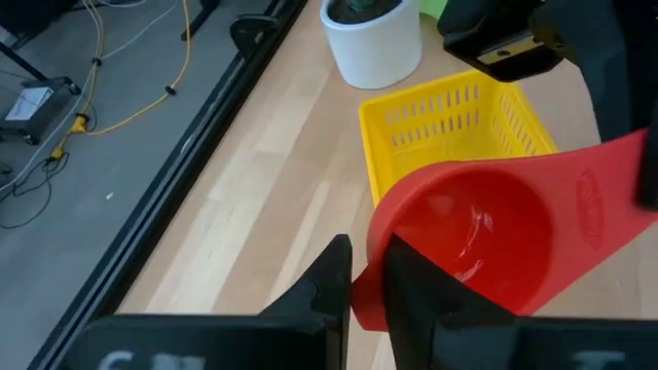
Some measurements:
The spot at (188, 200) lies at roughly 35.7 cm from the camera.
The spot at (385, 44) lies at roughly 31.5 cm from the camera.
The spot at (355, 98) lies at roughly 36.0 cm from the camera.
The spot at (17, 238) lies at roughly 187.8 cm from the camera.
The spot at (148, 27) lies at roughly 292.4 cm from the camera.
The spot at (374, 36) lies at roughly 30.6 cm from the camera.
